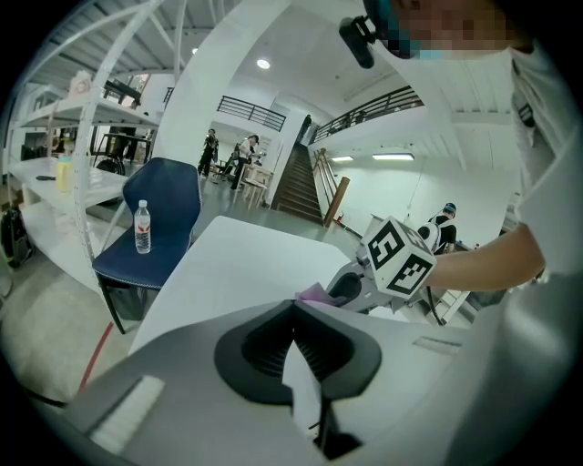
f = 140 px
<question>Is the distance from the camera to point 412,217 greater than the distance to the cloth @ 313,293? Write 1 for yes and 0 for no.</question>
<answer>1</answer>
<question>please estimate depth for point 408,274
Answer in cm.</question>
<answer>13.2cm</answer>
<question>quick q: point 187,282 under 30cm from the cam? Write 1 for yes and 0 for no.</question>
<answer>1</answer>
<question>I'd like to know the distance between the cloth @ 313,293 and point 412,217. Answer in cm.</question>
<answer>339.1cm</answer>
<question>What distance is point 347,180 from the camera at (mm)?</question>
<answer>2925mm</answer>
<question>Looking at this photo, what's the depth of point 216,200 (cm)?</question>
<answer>217.1cm</answer>
